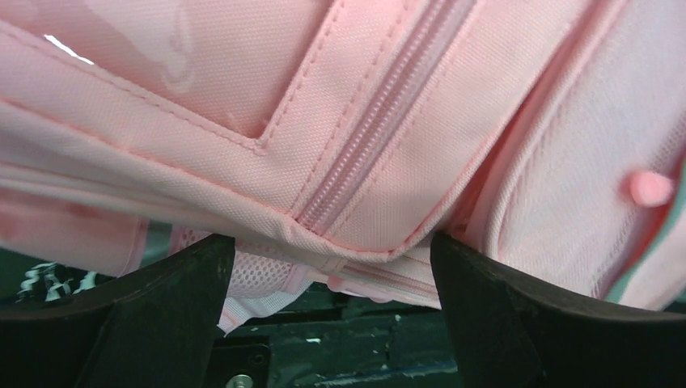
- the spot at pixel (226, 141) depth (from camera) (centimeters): 11.2
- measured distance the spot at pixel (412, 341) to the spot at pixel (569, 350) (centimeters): 28.6
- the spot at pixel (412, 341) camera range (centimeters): 32.7
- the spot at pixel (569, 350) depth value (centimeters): 6.4
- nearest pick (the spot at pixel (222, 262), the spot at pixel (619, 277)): spot at pixel (222, 262)
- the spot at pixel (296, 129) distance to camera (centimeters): 11.5
